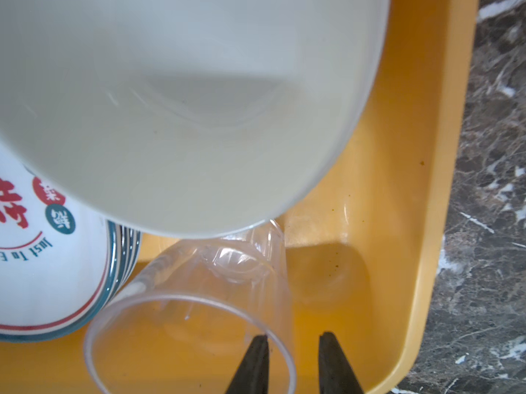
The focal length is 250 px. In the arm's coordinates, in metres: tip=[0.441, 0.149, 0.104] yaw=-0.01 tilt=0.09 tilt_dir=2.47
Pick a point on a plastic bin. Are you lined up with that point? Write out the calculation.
Plastic bin: pixel (419, 217)
Where the gripper would land: (300, 229)
Error right in the picture: about 0.047 m
Error up in the picture: about 0.042 m
Picture right, in the arm's axes = (cos(yaw), sin(yaw)) = (cos(-0.01), sin(-0.01)) = (1.000, -0.010)
Picture up, in the arm's axes = (-sin(yaw), cos(yaw)) = (0.010, 1.000)
Move = error right * picture right + error up * picture up = 0.047 * (1.000, -0.010) + 0.042 * (0.010, 1.000) = (0.047, 0.042) m
Goal = tip + move = (0.441, 0.149) + (0.047, 0.042) = (0.488, 0.191) m
Distance to move = sqrt(0.047^2 + 0.042^2) = 0.063 m
Lined up (within 0.02 m)? 0.063 >= 0.02, so no
